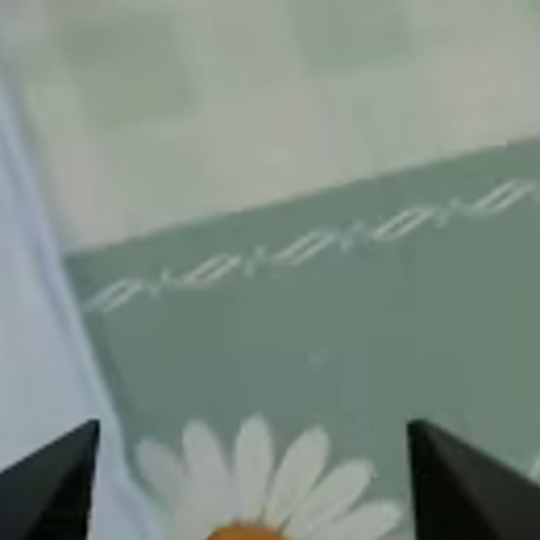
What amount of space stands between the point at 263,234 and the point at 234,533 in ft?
0.360

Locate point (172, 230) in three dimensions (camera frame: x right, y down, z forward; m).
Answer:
(-0.036, -0.014, 0.345)

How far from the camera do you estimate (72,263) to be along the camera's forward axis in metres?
0.345

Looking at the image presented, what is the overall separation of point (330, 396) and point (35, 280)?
115mm

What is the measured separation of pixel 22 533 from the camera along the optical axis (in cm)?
14.4

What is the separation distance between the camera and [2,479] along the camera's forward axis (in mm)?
158

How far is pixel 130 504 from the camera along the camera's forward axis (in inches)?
13.71

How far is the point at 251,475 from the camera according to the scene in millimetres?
348

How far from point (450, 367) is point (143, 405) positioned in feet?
0.370

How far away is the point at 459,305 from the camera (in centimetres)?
34.8

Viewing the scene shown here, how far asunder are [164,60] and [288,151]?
5.6 centimetres

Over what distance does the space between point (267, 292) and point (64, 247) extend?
7.6 centimetres

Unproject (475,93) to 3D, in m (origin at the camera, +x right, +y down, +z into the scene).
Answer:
(0.075, -0.064, 0.348)

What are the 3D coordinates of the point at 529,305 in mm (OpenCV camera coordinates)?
(94, 13, 349)

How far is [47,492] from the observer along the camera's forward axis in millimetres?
156

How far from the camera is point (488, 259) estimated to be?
0.348 meters

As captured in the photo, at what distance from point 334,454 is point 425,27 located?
159 millimetres

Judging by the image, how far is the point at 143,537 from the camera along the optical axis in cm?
34.9
